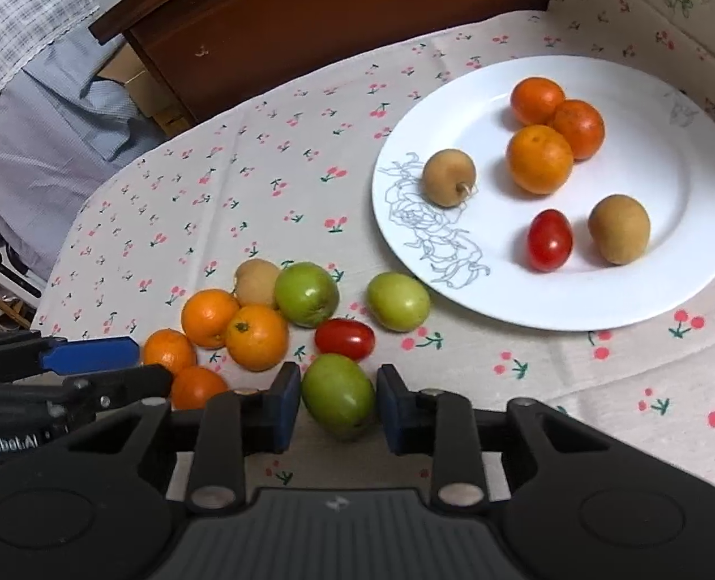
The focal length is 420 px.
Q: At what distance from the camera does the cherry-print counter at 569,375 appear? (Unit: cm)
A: Maybe 14.7 cm.
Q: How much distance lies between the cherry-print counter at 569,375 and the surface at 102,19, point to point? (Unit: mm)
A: Somewhere around 480 mm.
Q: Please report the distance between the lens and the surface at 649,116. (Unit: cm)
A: I'd say 18.8 cm.
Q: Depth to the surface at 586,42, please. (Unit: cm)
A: Looks like 25.4 cm.
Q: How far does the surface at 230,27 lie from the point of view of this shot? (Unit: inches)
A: It's about 13.2 in away.
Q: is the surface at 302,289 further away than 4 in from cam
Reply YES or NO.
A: YES
